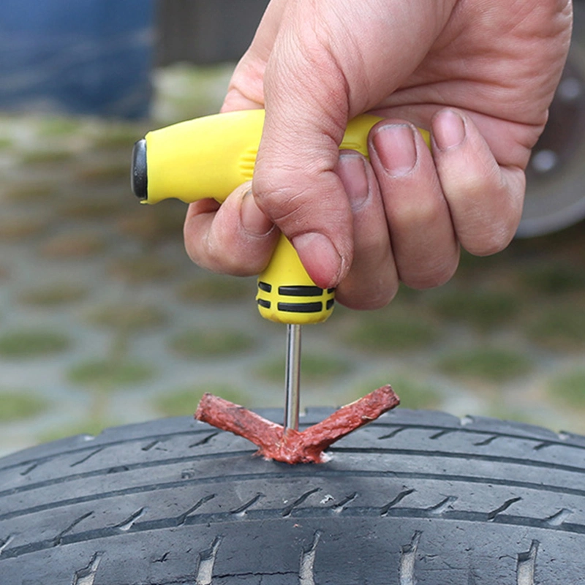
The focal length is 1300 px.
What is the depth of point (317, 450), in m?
0.39
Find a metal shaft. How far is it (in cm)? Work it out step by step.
Location: (292, 377)
Edges: (291, 428), (294, 325)
Apparent size = sqrt((294 - 291)**2 + (428 - 325)**2) = 103 px
Real size ~ 3.1 cm
Distance from the camera = focal length * real size / apparent size = 1300 * 3.1 / 103 = 39.1 cm
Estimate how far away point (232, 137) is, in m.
0.38
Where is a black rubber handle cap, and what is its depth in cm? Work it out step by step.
Location: (140, 171)
Edges: (139, 140), (140, 200)
Apparent size = sqrt((140 - 139)**2 + (200 - 140)**2) = 60 px
Real size ~ 1.8 cm
Distance from the camera = focal length * real size / apparent size = 1300 * 1.8 / 60 = 39.0 cm
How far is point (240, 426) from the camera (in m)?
0.39
